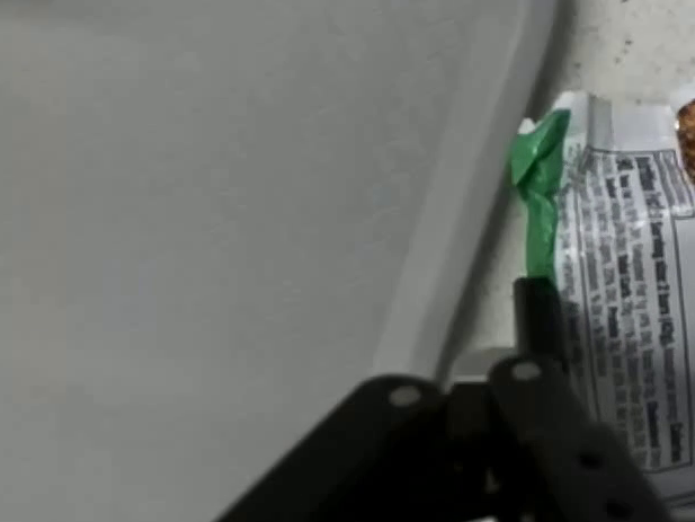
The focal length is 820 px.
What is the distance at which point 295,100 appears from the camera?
254mm

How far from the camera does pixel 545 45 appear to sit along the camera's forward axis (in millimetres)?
218

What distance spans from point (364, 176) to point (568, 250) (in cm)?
11.0

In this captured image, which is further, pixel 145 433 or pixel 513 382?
pixel 145 433

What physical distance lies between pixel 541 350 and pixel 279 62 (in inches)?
5.79

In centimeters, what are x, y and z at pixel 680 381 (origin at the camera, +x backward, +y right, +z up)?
(-15.4, 6.5, -2.4)

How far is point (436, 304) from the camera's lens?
0.246 meters

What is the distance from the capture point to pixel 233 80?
0.257m

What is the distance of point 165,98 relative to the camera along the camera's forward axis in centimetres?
26.4

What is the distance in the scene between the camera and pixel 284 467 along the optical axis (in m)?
0.107

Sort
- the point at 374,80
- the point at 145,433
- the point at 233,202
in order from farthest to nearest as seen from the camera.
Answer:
1. the point at 145,433
2. the point at 233,202
3. the point at 374,80

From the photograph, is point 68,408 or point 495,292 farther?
point 68,408

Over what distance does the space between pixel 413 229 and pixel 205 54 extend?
0.268 ft

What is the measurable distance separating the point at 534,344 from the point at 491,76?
11.1 centimetres

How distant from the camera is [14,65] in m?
0.272

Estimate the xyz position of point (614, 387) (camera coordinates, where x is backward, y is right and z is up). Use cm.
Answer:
(-15.6, 5.2, -2.5)

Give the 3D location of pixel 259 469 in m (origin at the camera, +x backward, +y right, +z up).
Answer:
(-0.291, -0.029, -0.071)

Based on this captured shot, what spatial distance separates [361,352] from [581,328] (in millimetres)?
124

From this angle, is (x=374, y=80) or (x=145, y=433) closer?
(x=374, y=80)

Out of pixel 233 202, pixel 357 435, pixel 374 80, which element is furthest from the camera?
pixel 233 202

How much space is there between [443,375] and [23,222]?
0.144 meters

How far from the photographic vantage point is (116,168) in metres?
0.273

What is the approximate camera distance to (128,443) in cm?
30.0
